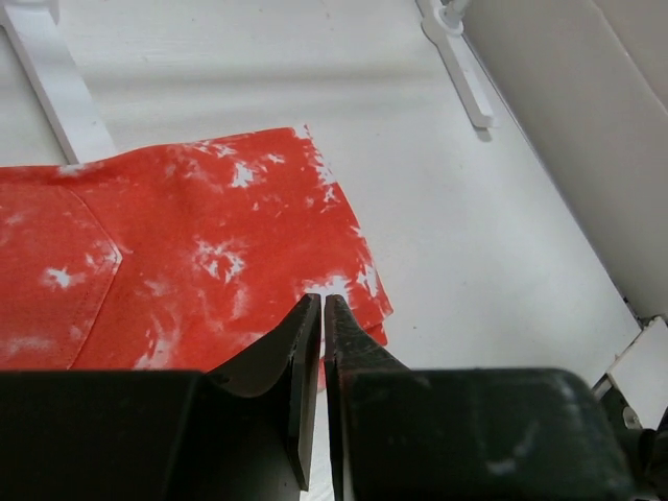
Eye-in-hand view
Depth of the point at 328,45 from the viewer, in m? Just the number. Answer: 0.485
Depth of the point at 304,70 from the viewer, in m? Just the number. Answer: 0.450
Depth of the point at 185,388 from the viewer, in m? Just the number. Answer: 0.037
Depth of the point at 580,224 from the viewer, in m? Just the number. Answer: 0.632
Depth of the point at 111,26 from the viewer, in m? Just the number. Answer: 0.357
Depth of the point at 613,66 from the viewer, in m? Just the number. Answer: 0.563
